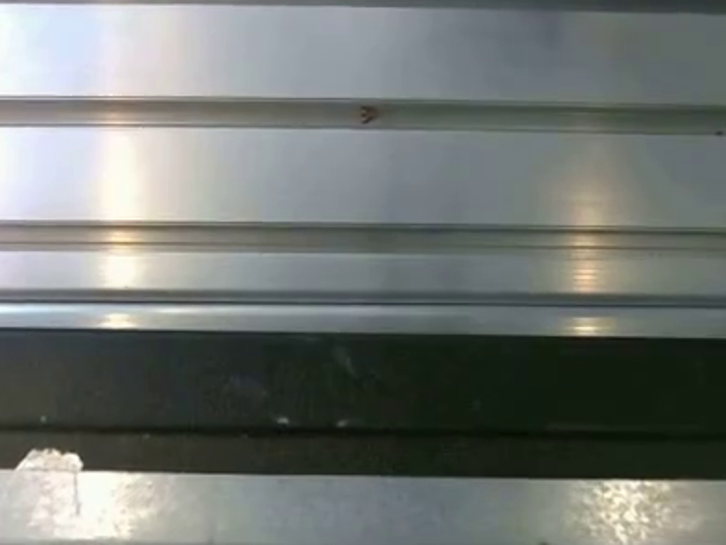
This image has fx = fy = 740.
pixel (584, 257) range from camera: 244 mm.
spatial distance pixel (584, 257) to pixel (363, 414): 198 mm.
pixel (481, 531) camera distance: 61 mm.
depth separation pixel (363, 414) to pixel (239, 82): 179 mm.
